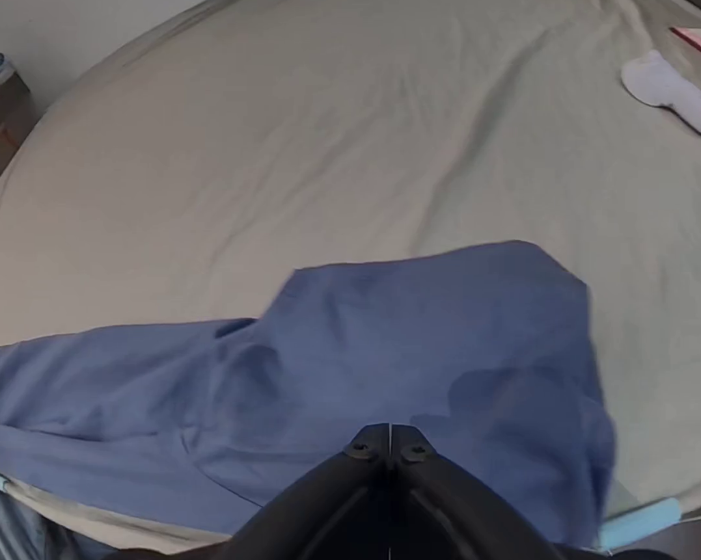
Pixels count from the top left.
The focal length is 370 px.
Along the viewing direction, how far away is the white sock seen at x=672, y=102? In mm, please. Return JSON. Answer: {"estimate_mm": 261}
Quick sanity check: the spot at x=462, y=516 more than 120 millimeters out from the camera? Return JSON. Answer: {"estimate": false}
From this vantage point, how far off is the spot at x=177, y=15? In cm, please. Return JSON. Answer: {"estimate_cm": 109.6}
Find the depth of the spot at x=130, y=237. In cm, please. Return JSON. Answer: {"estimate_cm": 38.6}
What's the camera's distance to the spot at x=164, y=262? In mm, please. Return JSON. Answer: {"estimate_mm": 344}
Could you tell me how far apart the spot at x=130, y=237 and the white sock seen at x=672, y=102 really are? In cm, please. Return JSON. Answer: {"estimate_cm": 62.6}
